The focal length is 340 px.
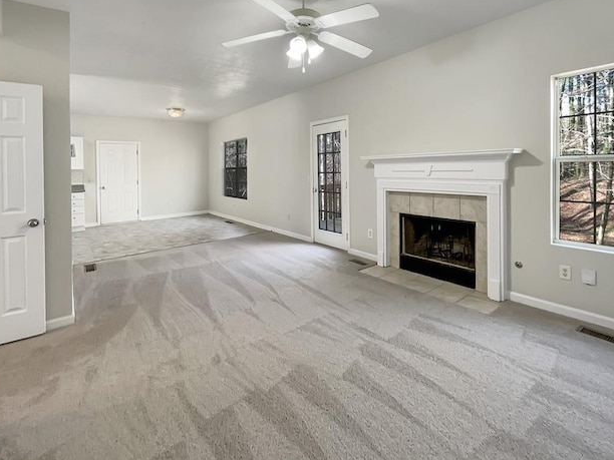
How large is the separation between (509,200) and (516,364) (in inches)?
64.5

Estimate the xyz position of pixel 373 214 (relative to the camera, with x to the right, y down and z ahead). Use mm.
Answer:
(924, -208, 4753)

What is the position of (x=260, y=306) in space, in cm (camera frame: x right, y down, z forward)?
(-44, 73, 329)

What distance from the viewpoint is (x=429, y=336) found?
2.64 m

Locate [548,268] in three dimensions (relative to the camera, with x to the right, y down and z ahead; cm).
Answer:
(216, 34, 306)

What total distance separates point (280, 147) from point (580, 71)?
15.5 ft

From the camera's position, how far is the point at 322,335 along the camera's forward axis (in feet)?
8.82

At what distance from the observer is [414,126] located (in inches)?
162

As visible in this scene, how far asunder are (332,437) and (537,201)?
2.72 m

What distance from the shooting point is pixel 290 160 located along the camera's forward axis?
6400 millimetres

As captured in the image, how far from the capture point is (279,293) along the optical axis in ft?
11.9

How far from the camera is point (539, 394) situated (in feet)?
6.42

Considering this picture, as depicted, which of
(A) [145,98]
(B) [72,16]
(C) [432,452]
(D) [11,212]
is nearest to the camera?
(C) [432,452]

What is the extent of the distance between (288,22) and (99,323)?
2.93m

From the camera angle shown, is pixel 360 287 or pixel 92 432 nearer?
pixel 92 432

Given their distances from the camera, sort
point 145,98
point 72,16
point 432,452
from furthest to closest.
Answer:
point 145,98, point 72,16, point 432,452

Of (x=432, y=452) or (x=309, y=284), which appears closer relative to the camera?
(x=432, y=452)

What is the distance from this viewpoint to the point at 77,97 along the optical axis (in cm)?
627

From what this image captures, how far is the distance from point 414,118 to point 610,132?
186cm

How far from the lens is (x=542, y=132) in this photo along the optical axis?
3.00 meters

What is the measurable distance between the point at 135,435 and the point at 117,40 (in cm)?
380

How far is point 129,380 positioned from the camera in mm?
2127

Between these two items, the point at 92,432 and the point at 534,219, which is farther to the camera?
the point at 534,219
